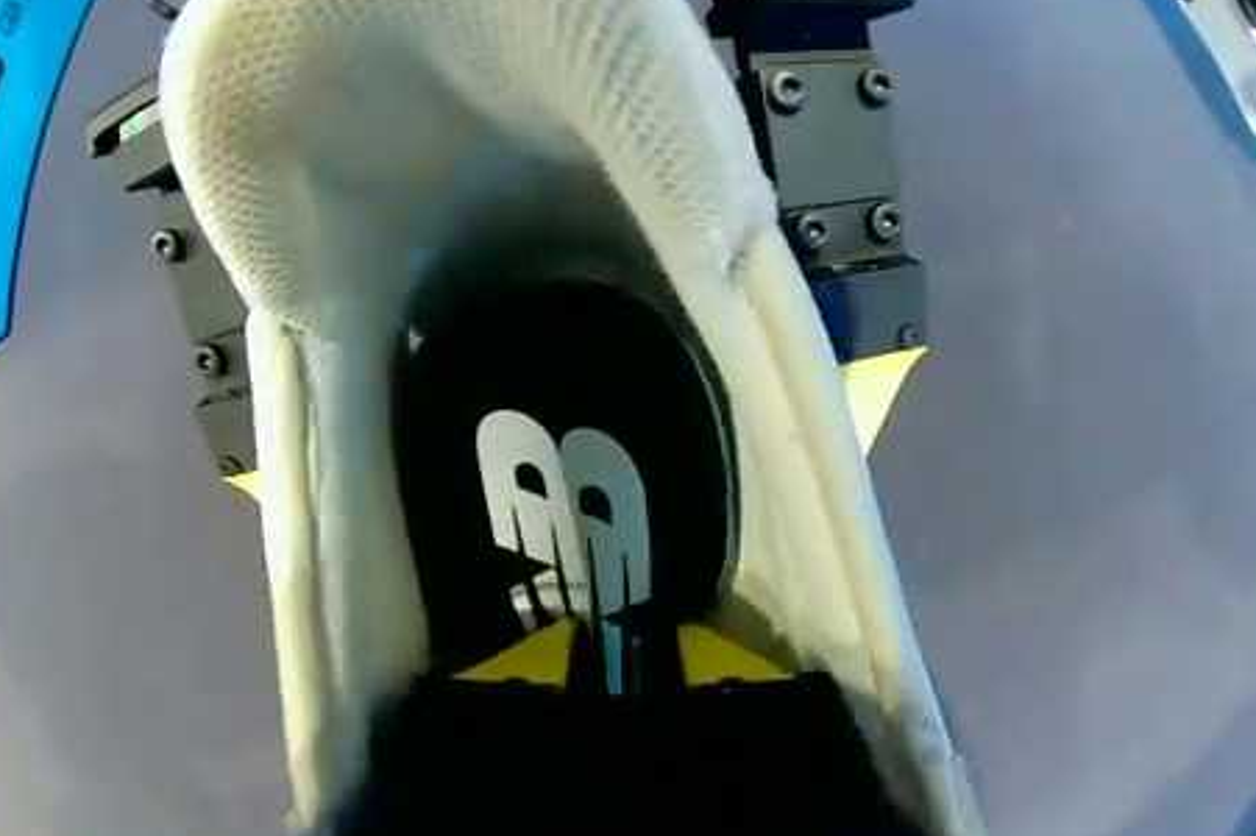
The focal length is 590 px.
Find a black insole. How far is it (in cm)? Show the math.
Location: (561, 430)
Edges: (530, 285), (596, 621)
Span in pixels = √((596 - 530)² + (621 - 285)²) = 342 px
Physical span ≈ 5.9 cm
Depth = focal length · physical span / span in pixels = 590 · 5.9 / 342 = 10.2 cm
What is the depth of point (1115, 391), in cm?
14.2
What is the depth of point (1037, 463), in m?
0.140
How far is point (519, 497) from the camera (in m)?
0.097
